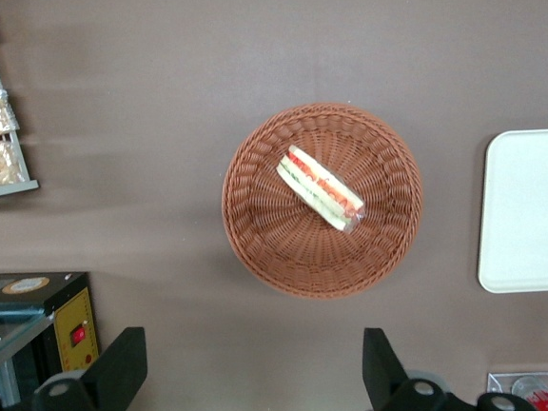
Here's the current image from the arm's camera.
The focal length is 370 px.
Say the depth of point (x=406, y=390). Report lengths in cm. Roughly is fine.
Around 10 cm.
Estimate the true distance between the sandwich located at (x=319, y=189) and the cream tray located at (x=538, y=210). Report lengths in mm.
Around 379 mm.
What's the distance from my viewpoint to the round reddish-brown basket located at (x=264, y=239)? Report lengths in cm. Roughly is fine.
Around 60 cm.
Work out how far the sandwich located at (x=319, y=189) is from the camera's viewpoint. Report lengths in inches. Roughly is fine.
Around 20 in.
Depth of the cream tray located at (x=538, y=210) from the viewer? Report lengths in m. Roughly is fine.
Around 0.58 m.
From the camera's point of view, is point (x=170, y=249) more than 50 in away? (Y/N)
N.
